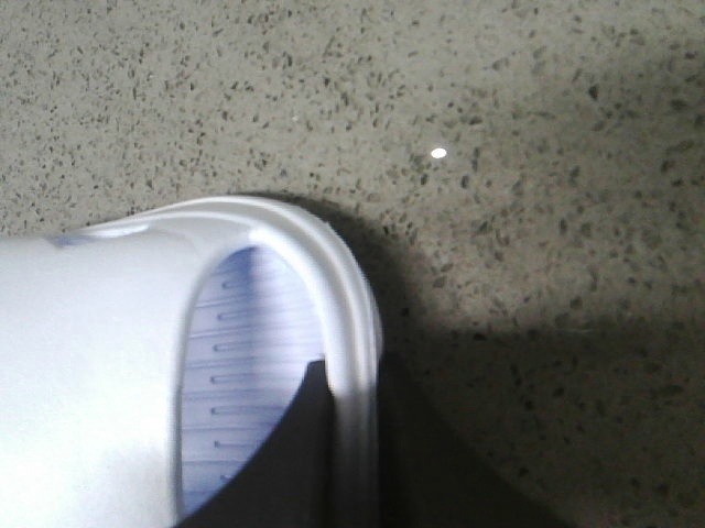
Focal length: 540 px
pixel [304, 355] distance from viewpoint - 13.7 cm.
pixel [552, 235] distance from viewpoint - 12.2 cm.
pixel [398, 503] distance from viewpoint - 6.5 cm.
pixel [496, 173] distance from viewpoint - 12.9 cm.
